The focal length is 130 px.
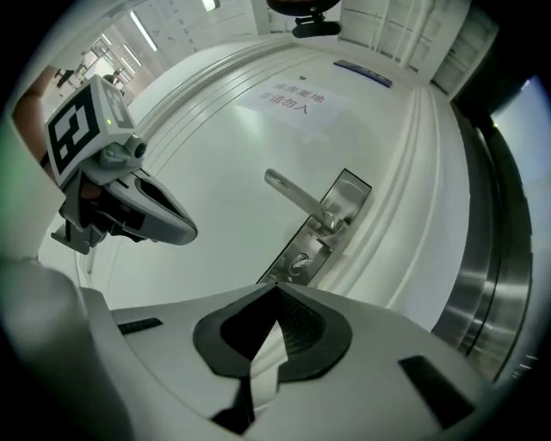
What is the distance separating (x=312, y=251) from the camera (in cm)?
20.7

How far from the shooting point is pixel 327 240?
0.668 feet

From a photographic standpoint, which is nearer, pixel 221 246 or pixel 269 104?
pixel 221 246

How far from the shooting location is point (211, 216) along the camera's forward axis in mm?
258

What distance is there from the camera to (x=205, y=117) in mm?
340

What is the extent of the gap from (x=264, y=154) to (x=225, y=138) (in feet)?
0.45

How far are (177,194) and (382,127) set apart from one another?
0.57m

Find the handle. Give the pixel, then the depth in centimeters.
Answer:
(296,199), 17.5 centimeters

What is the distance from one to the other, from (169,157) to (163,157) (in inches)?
1.61

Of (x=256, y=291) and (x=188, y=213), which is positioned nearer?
(x=256, y=291)

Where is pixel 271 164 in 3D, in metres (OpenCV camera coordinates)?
(-0.012, -0.119, 0.264)

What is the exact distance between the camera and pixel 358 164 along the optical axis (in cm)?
23.7

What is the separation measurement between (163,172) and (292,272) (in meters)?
0.46

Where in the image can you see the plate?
[337,212]

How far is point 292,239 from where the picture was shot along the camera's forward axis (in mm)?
228

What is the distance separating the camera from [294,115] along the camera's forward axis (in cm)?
28.6

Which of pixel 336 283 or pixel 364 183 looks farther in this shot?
pixel 364 183

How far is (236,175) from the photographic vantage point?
270 mm

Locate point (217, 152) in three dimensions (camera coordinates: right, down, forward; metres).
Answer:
(-0.152, -0.173, 0.292)

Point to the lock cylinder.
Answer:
(300,262)
